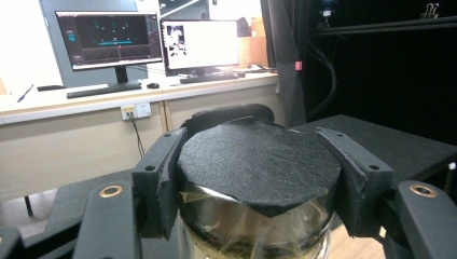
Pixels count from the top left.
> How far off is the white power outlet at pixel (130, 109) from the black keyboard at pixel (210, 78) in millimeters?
About 646 mm, straight-line.
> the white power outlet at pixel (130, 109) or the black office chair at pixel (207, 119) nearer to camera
The black office chair is the nearer one.
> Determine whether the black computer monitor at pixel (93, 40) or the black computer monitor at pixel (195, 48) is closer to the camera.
The closer one is the black computer monitor at pixel (93, 40).
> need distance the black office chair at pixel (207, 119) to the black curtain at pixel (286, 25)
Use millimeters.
874 mm
